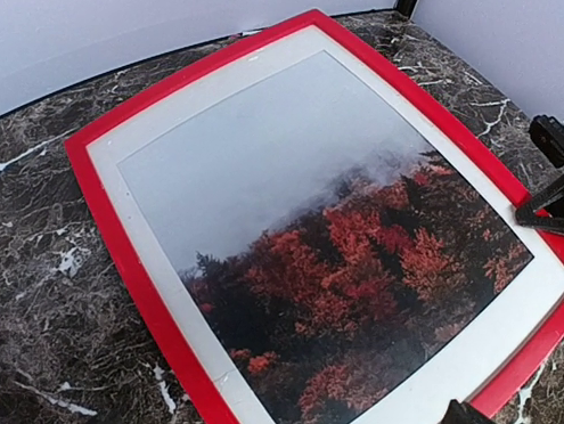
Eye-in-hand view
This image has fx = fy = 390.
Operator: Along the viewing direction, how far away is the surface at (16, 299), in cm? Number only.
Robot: 28.4
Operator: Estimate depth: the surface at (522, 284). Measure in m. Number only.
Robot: 0.279
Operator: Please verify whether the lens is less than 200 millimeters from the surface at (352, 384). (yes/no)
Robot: No
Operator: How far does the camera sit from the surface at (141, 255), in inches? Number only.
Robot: 12.2
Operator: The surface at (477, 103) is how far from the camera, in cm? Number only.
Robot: 56.4
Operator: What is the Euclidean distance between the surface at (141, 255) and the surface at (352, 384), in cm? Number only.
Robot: 19.6
